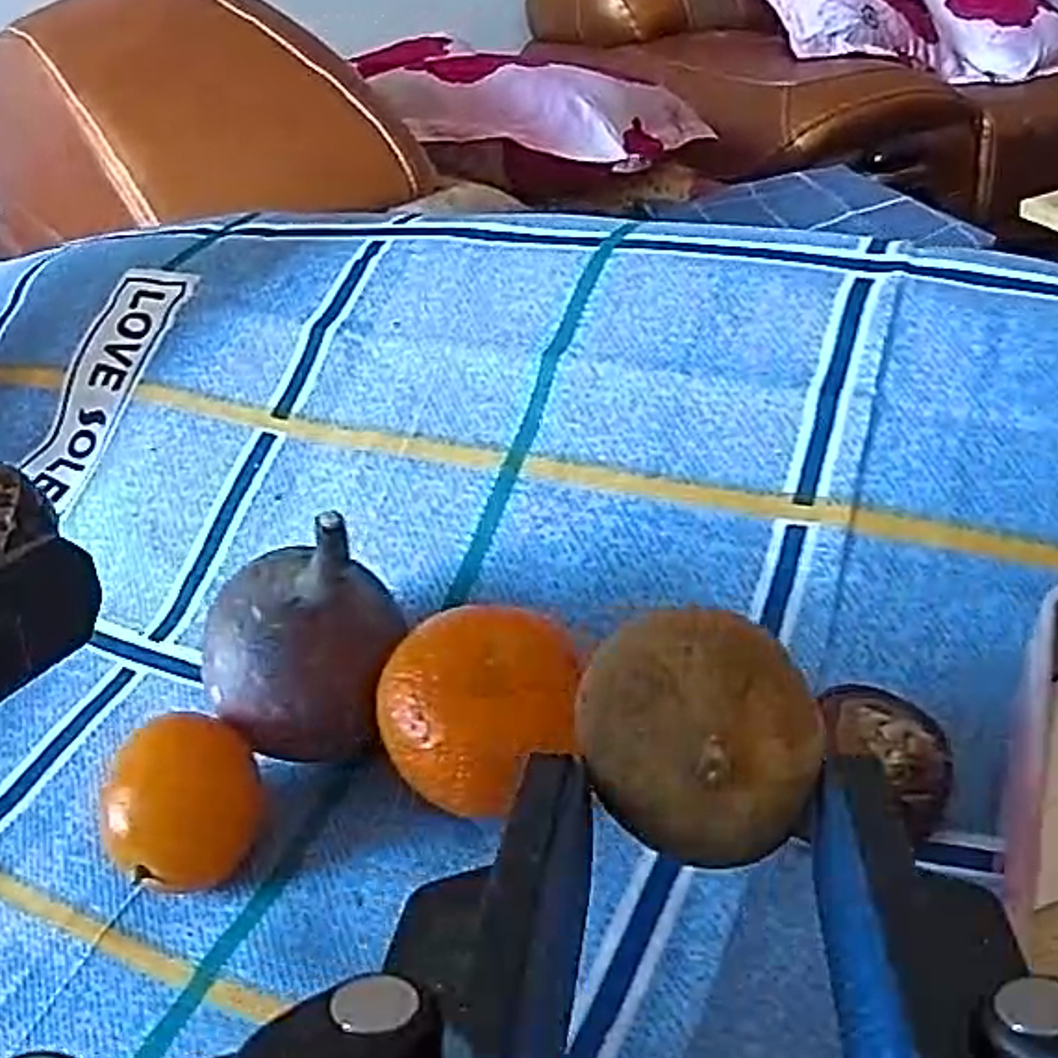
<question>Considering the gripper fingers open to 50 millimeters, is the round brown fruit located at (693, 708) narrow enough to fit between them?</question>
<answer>yes</answer>
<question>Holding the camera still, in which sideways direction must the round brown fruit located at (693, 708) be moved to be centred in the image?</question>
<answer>left</answer>
